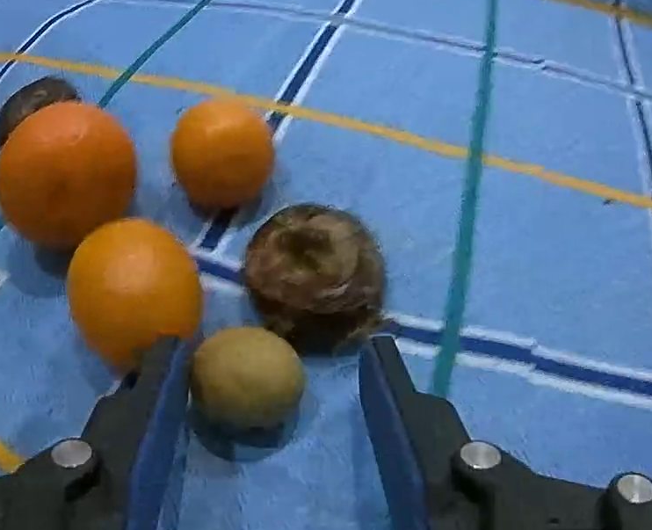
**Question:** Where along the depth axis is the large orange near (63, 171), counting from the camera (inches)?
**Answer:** Roughly 5.3 inches from the viewpoint.

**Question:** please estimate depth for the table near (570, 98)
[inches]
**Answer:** The depth is 8.5 inches.

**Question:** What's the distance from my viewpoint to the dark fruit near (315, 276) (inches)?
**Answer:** About 5.3 inches from the camera.

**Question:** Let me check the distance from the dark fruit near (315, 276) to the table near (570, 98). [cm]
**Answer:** Roughly 15.8 centimetres.

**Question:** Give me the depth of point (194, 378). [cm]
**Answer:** Point (194, 378) sits about 12.0 centimetres away.

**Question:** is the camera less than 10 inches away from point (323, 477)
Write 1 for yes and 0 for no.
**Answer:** 1

